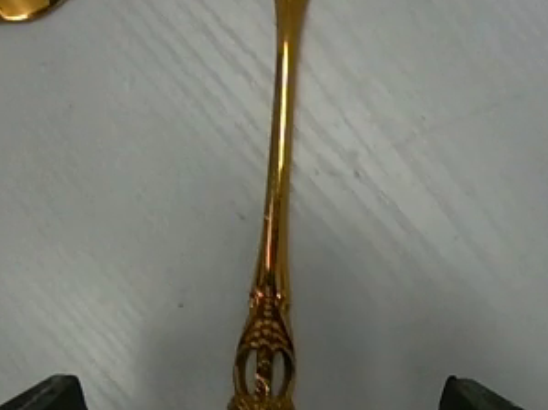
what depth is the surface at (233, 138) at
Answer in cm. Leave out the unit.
17.8

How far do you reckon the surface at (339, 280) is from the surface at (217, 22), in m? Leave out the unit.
0.069

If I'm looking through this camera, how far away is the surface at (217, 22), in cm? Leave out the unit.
18.0

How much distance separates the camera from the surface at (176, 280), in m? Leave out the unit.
0.177

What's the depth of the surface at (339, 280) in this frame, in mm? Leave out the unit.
175

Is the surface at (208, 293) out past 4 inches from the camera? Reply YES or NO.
YES

